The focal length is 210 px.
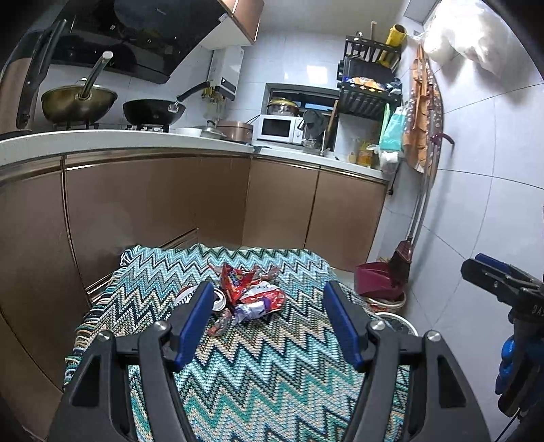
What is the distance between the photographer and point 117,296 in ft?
1.103

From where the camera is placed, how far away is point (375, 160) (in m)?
1.444

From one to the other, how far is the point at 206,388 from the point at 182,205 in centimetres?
66.0

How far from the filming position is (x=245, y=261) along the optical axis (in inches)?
23.20

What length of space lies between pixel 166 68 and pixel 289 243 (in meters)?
1.428

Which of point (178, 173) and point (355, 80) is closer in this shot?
point (178, 173)

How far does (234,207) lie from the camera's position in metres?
1.253

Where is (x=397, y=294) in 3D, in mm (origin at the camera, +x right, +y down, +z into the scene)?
(571, 293, 771)

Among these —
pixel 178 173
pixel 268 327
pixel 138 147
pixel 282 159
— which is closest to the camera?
pixel 268 327

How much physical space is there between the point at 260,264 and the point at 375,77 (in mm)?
1440

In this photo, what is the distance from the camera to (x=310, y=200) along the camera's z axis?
4.358 ft

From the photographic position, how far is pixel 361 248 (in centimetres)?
132.9

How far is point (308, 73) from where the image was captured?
1522 mm

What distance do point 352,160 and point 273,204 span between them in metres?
0.817

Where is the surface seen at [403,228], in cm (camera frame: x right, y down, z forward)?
(77.6, -0.5, 103.5)

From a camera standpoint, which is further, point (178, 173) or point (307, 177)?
point (307, 177)

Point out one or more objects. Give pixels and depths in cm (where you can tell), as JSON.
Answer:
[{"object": "desk", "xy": [272, 381], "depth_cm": 25.3}, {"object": "broom", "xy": [403, 258], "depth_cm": 77.5}, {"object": "maroon dustpan", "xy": [377, 279], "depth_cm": 91.0}, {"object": "round bin", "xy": [396, 323]}, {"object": "crushed can", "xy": [218, 301]}]

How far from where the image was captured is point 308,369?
281 millimetres
